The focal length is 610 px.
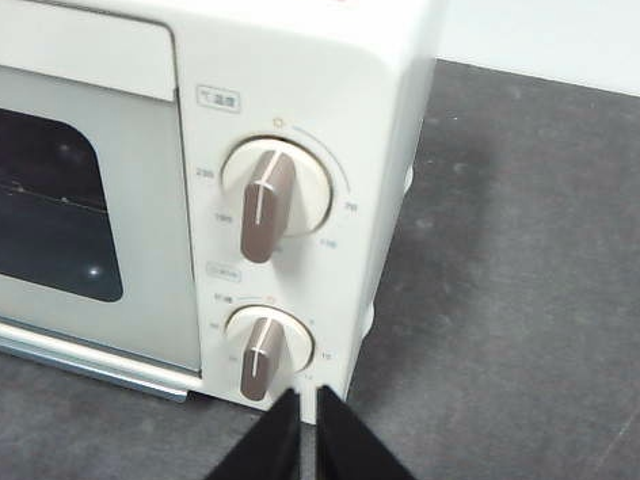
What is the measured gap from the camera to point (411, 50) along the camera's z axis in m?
0.173

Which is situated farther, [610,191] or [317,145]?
[610,191]

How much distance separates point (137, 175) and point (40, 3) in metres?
0.059

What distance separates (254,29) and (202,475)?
202 millimetres

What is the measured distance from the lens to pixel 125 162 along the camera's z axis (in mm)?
206

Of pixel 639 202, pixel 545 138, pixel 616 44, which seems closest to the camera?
pixel 639 202

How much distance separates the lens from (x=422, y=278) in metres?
0.387

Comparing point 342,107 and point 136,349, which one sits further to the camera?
point 136,349

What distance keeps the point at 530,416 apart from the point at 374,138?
0.208 m

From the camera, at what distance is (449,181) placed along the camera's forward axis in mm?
472

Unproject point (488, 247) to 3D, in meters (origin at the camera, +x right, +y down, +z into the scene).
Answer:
(0.114, 0.005, 0.415)

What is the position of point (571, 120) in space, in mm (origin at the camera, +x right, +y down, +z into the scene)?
(225, -107, 559)

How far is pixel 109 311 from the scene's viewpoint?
0.263m

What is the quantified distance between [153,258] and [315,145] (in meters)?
0.089

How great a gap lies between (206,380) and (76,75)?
0.144m

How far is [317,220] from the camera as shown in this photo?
7.64 inches

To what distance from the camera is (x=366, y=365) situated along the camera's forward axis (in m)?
0.332

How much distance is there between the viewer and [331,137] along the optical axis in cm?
17.6

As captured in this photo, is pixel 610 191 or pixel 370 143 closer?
pixel 370 143

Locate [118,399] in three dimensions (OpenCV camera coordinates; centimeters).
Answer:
(-10.1, 8.0, 30.2)

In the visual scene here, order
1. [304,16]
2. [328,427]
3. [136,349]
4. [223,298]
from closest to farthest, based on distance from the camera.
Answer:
1. [328,427]
2. [304,16]
3. [223,298]
4. [136,349]

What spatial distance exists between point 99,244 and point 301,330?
8.7cm

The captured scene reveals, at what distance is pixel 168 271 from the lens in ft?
0.773
